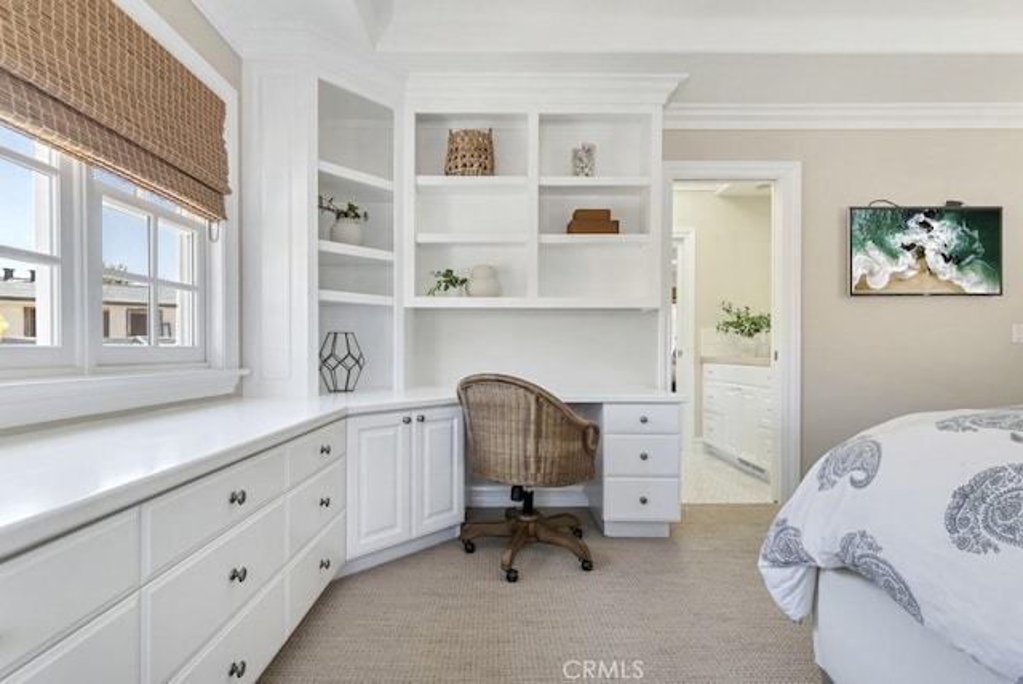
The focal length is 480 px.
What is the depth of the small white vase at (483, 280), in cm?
267.6
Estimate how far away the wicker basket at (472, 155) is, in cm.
266.4
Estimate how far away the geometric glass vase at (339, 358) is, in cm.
261.5
